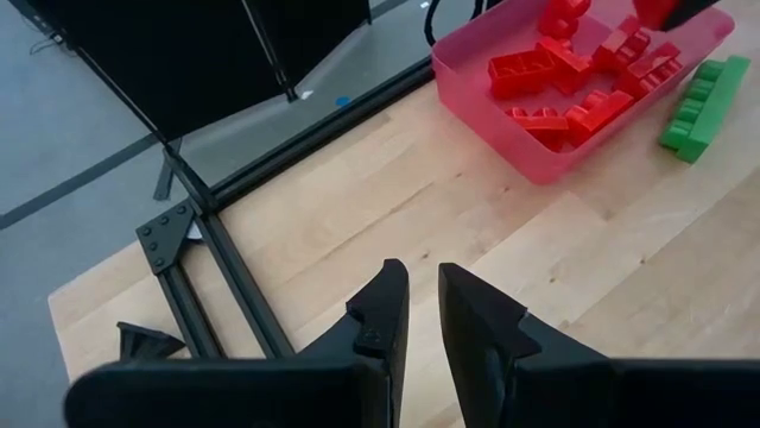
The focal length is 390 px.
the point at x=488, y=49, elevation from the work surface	17 mm
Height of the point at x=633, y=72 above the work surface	29 mm
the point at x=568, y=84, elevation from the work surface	15 mm
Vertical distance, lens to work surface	366 mm
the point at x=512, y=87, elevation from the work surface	22 mm
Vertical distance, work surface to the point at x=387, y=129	0 mm
